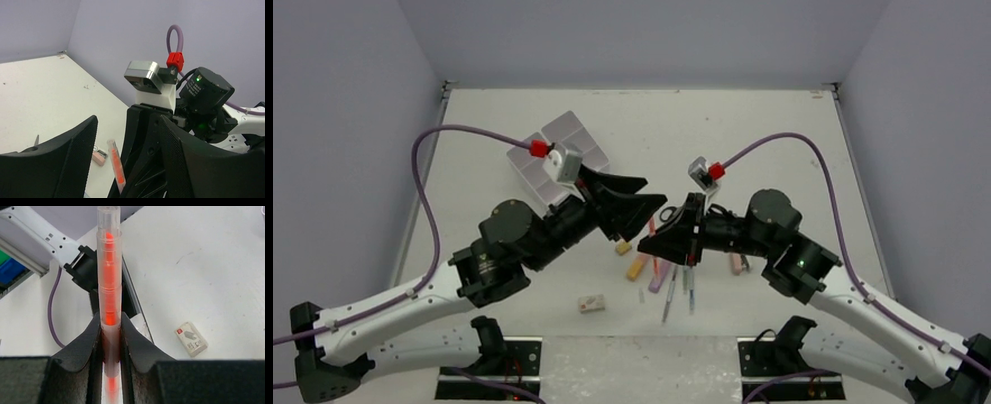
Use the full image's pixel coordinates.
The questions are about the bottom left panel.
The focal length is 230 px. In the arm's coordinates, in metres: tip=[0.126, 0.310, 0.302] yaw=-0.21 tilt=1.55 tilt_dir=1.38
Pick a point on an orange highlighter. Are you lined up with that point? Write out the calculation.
Orange highlighter: pixel (108, 280)
Going straight down, the gripper lands at: (230, 395)
Gap right in the picture ≈ 0.032 m, ignoring height (the point only appears left of the landing spot because of the viewpoint)
Gap up in the picture ≈ -0.020 m, ignoring height (the point only appears above the landing spot because of the viewpoint)
Picture right, in the arm's axes = (cos(yaw), sin(yaw)) = (cos(-0.21), sin(-0.21)) = (0.978, -0.208)
Picture up, in the arm's axes = (-sin(yaw), cos(yaw)) = (0.208, 0.978)
Move = gap right · picture right + gap up · picture up = 0.032 · (0.978, -0.208) + (-0.020) · (0.208, 0.978) = (0.027, -0.026) m
New position = tip + move = (0.126, 0.310) + (0.027, -0.026) = (0.153, 0.284) m
Length of the move = √(0.027² + (-0.026)²) = 0.037 m
Lined up (within 0.02 m)? 0.037 ≥ 0.02, so no
